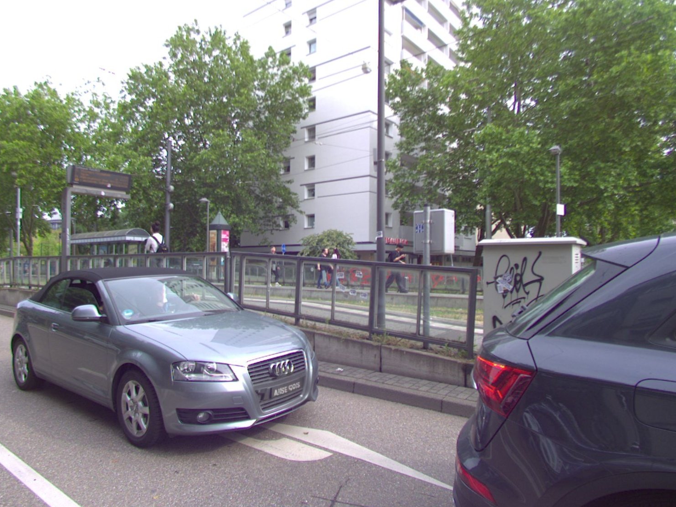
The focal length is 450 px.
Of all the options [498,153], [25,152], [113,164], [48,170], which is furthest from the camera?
[48,170]

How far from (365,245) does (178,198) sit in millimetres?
17891

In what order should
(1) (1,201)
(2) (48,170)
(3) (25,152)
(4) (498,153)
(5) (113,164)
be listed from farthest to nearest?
(1) (1,201), (2) (48,170), (3) (25,152), (5) (113,164), (4) (498,153)

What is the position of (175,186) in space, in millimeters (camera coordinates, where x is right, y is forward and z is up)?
(-15049, 40743, 5999)

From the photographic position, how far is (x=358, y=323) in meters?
5.71

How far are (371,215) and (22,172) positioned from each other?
30274 mm

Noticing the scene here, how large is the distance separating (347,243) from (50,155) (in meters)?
27.6

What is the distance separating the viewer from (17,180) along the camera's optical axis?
4088 centimetres

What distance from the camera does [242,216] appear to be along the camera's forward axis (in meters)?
37.6

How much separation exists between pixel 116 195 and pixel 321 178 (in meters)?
31.7

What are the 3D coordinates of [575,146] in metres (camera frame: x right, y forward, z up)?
(13.36, 27.27, 5.90)

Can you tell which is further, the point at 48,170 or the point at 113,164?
the point at 48,170

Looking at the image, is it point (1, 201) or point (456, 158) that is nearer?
point (456, 158)

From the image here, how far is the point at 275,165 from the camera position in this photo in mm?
37964

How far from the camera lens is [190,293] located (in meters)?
4.86

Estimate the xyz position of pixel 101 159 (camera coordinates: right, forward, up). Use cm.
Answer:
(-2224, 4086, 862)

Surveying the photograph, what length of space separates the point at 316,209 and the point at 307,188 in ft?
8.43

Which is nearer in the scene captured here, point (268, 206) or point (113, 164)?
point (113, 164)

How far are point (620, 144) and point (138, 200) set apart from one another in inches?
1273

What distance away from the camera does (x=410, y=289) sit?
17.4 m

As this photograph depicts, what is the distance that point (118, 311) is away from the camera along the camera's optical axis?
4004 millimetres

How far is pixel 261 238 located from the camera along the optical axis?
47.3m

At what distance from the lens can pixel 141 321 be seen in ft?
18.2
